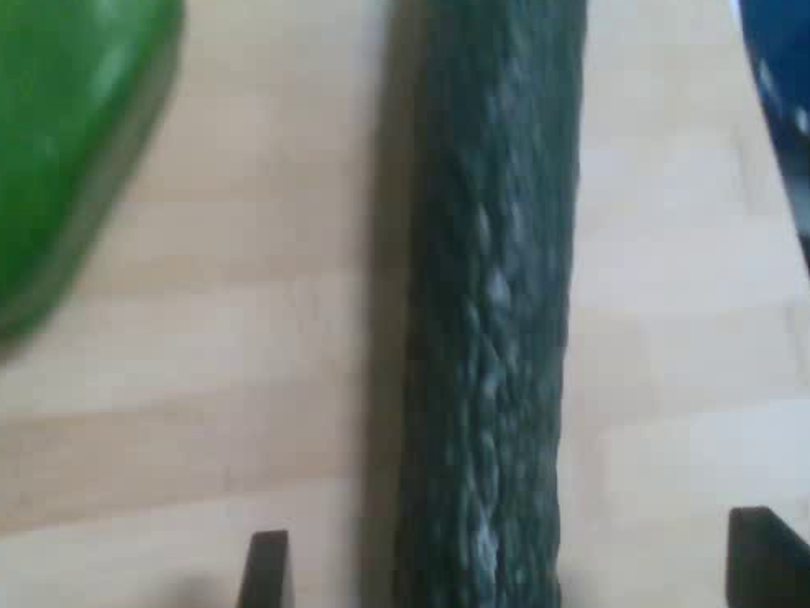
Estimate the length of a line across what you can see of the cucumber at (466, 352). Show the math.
Real size ≈ 3.3 cm
Opposite edges: (408, 351), (563, 356)
Apparent size = √((563 − 408)² + (356 − 351)²) = 155 px
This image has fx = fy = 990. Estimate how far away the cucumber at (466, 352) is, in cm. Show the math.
Depth = focal length × real size ÷ apparent size = 990 × 3.3 ÷ 155 = 21.1 cm
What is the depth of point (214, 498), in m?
0.224
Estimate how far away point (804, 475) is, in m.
0.250
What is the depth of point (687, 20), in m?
0.273
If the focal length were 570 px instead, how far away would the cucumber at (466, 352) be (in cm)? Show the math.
Depth = focal length × real size ÷ apparent size = 570 × 3.3 ÷ 155 = 12.1 cm
